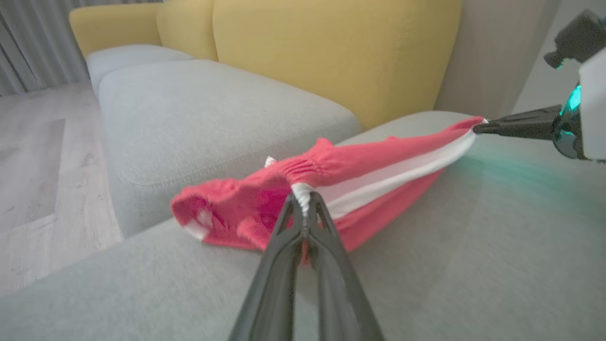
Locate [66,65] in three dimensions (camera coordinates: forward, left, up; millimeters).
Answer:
(2238, 2448, 1196)

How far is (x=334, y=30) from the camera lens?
0.644 meters

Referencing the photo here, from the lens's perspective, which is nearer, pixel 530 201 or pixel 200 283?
pixel 200 283

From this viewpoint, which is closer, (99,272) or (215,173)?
(99,272)

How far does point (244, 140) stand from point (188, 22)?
55.35 inches

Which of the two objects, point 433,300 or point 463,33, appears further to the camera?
point 463,33

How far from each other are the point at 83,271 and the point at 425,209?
317 millimetres

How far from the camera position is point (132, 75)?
856mm

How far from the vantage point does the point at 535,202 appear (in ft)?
0.789

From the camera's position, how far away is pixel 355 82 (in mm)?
651

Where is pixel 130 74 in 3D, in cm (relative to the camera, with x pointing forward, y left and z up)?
(87.3, 67.1, 41.6)

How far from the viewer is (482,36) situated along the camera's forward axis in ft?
2.114

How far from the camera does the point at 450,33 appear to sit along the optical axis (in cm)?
62.5

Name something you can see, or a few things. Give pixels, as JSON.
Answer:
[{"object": "garment", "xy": [360, 166]}]

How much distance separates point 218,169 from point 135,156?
5.77 inches

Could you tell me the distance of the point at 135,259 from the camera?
197 mm

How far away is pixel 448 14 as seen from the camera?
57.5 centimetres

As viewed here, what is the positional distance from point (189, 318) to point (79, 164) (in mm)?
1284
